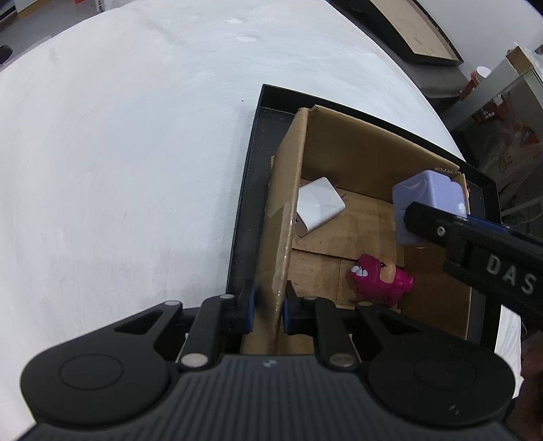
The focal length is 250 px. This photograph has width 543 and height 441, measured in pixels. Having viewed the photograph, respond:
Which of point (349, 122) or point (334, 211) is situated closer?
point (349, 122)

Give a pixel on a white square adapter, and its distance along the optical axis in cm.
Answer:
(319,205), 19.9 cm

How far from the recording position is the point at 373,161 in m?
0.18

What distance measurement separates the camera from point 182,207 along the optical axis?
0.681ft

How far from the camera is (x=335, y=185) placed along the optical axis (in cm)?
21.8

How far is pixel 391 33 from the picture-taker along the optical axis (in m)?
0.37

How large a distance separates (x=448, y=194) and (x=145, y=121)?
27.0 cm

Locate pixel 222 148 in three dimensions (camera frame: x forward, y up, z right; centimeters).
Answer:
(23.1, 7.3, -4.4)

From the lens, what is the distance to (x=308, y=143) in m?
0.17

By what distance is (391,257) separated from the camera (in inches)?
8.69

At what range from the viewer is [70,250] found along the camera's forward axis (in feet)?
0.57

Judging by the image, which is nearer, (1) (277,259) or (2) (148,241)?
(1) (277,259)

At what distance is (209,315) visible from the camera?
0.09 meters

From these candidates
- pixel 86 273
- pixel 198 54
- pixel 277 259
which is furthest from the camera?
pixel 198 54

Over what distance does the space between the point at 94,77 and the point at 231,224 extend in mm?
267

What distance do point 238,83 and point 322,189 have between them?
0.17m

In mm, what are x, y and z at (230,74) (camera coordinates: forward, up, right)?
(260, 180, -45)

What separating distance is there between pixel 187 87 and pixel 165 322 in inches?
10.07
